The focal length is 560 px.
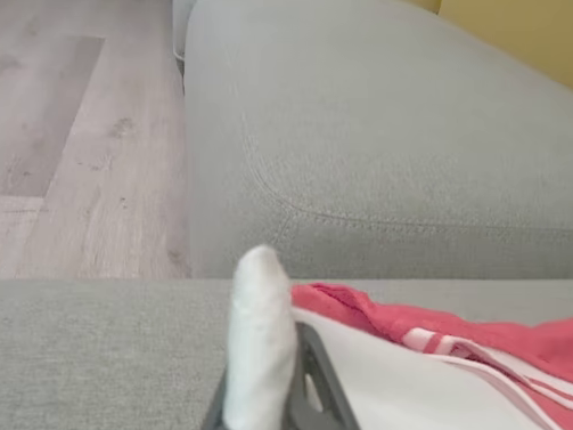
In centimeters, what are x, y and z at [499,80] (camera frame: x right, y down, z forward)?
(28.3, -17.6, 77.3)

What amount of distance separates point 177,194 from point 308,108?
0.592 metres

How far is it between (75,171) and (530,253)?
937 millimetres

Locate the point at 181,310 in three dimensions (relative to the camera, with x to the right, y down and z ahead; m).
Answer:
(-0.048, 0.044, 0.253)

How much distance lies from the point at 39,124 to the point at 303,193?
1.063 metres

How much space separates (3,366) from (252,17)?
84.3 centimetres

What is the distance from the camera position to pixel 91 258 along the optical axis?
35.77 inches

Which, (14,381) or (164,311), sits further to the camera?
(164,311)

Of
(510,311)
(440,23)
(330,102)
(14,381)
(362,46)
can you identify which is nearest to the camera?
(14,381)

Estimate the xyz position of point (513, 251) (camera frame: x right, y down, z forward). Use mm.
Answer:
(198, 32, 488)

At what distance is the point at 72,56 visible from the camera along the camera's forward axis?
5.961 feet

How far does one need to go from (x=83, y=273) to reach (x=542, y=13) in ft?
3.022

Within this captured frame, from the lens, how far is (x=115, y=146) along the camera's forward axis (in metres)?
1.296

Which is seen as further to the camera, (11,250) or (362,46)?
(11,250)

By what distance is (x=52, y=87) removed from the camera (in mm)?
1560

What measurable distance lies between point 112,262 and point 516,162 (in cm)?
63.5

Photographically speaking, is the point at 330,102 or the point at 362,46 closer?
the point at 330,102

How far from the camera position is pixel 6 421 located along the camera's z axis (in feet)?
0.591

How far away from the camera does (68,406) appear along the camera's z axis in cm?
19.0

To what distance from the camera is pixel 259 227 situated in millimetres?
473

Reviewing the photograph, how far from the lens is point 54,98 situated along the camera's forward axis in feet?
4.886

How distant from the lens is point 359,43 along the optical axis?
0.822 meters

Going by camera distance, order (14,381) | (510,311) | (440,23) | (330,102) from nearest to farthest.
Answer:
(14,381)
(510,311)
(330,102)
(440,23)
